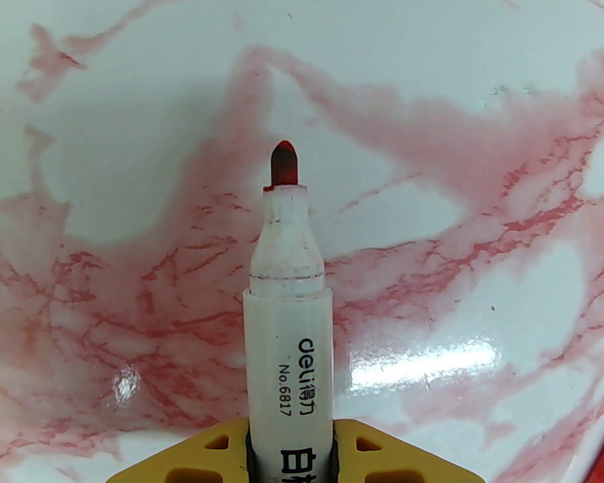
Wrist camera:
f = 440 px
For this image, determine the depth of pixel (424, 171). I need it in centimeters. Estimated at 10.7 centimeters.
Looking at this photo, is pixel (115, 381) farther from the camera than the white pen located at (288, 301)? Yes
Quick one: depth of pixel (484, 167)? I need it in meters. Looks like 0.109 meters.
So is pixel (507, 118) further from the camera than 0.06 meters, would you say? Yes
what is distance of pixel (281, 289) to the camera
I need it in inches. It's 2.8 inches away.
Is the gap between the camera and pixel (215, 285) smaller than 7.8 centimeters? No
